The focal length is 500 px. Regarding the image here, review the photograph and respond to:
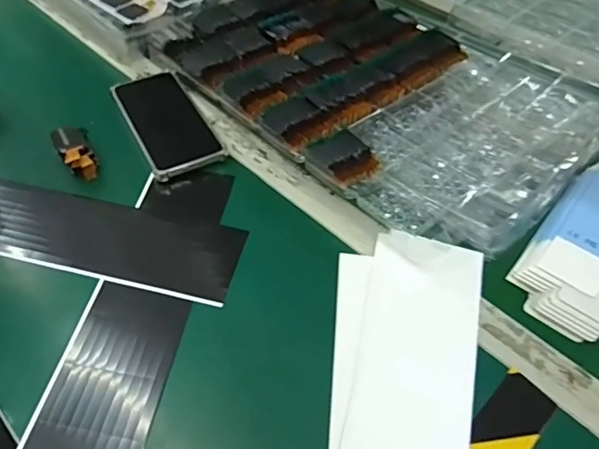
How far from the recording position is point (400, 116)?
0.57 m

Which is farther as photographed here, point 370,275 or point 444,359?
point 370,275

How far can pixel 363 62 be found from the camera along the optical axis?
59.8 centimetres

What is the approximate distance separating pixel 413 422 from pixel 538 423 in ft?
0.30

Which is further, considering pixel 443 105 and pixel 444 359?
pixel 443 105

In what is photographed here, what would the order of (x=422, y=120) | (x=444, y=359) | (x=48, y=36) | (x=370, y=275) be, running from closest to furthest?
(x=444, y=359)
(x=370, y=275)
(x=422, y=120)
(x=48, y=36)

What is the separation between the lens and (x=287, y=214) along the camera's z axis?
48.7 centimetres

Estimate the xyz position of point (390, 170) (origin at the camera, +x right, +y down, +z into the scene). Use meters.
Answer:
(0.089, -0.053, 0.504)

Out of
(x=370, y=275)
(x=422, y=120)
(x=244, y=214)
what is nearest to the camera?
(x=370, y=275)

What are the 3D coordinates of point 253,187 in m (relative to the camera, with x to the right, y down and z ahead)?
(-0.046, -0.037, 0.502)

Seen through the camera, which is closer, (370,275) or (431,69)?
(370,275)

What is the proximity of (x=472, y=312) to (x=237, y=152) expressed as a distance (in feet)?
0.92

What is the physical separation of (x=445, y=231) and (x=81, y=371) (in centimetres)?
36.3

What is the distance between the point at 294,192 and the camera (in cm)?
50.3

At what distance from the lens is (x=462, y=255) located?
453 millimetres

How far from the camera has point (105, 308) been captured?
1.593 ft

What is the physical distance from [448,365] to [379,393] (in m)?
0.06

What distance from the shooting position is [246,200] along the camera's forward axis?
0.49 m

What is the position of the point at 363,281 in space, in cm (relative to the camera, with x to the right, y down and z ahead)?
(5.5, 5.0, 43.5)

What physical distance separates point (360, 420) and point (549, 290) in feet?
0.67

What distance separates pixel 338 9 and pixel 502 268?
16.28 inches

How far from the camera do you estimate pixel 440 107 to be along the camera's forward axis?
58.3cm

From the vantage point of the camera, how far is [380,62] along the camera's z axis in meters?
0.60
